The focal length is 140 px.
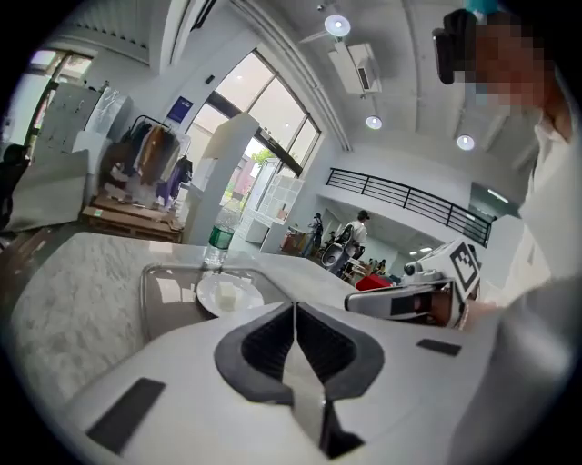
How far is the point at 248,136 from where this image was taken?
4.777 feet

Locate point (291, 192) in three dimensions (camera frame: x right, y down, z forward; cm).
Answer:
(-3.9, -99.5, 323.8)

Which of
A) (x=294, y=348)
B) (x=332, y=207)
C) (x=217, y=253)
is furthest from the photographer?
(x=332, y=207)

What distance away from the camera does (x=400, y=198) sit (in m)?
3.868

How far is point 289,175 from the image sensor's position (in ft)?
14.953

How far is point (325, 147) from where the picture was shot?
15.275ft

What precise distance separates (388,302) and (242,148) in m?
1.898

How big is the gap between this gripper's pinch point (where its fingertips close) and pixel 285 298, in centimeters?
32.0

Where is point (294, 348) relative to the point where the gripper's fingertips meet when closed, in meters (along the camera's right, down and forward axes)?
(-0.006, 0.182, 0.120)

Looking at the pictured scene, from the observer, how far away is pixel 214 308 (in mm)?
231

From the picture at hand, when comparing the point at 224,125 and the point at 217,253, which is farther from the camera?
the point at 224,125

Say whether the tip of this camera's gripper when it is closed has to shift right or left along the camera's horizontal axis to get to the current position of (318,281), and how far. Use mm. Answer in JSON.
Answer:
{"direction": "right", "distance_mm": 122}

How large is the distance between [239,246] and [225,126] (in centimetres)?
210.5

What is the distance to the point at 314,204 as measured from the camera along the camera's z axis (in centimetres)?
547.9

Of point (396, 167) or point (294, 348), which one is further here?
point (396, 167)

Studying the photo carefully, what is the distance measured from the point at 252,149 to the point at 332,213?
4.686 m

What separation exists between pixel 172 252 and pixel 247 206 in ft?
13.356

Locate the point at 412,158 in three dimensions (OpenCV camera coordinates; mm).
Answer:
(4364, -2737, 3687)

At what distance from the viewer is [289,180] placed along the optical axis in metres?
3.310

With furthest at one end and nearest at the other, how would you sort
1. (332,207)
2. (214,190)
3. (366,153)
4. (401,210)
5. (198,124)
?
(332,207) → (366,153) → (401,210) → (198,124) → (214,190)

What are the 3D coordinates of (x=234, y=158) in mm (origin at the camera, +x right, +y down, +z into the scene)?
(-707, -899, 1453)

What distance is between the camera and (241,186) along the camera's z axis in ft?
12.995

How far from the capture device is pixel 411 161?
12.177ft

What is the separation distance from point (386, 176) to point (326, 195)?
2.410 metres

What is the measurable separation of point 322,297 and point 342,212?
644.7 cm

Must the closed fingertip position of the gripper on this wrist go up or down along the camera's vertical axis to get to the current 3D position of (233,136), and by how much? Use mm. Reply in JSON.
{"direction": "up", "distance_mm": 1190}

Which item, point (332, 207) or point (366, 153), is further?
point (332, 207)
